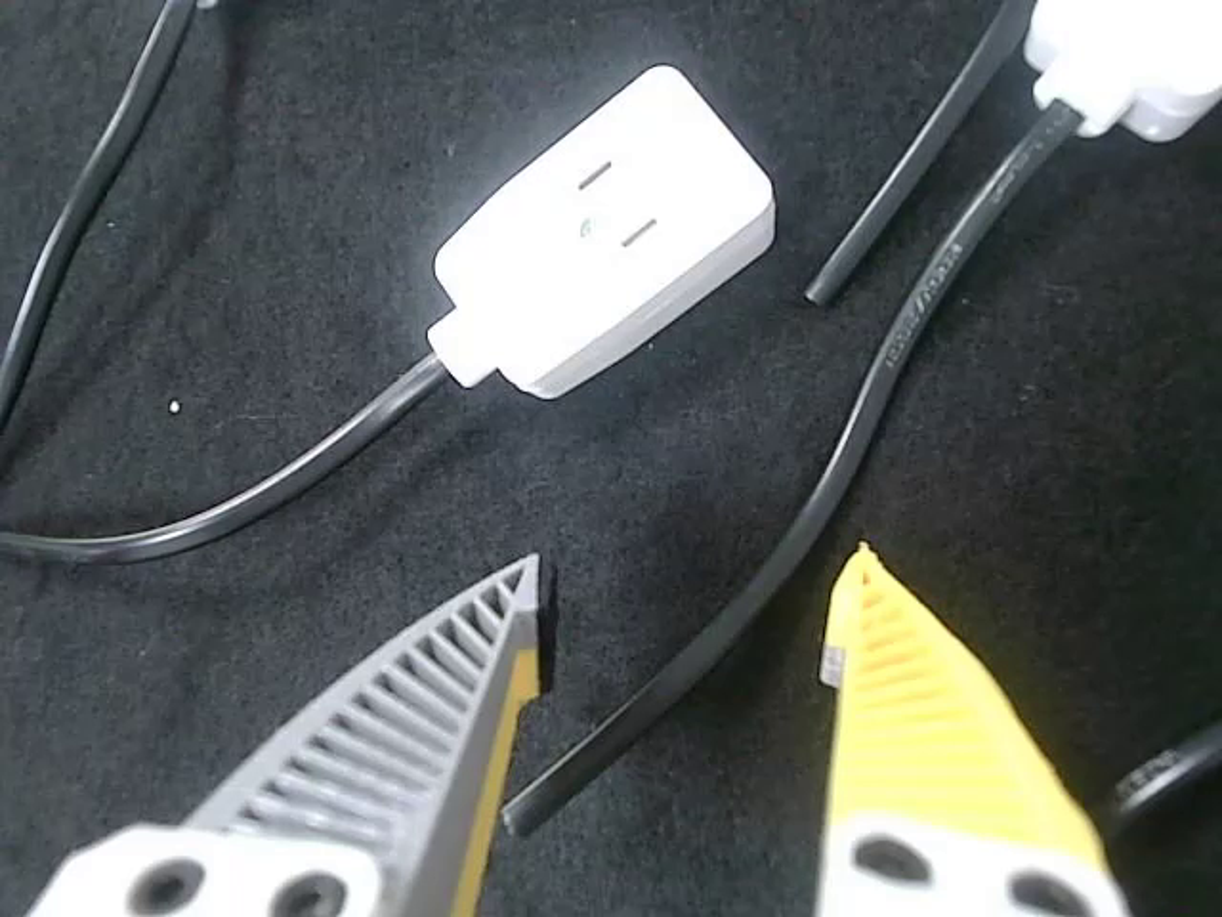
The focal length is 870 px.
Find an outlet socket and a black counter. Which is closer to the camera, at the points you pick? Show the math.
Outlet socket: pixel (602, 232), depth ~ 13.2 cm
Black counter: pixel (287, 153), depth ~ 17.2 cm
Compare the depths: 13.2 < 17.2
Closer to the camera: outlet socket
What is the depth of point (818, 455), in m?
0.138
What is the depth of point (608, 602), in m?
0.143
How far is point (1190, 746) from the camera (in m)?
0.119
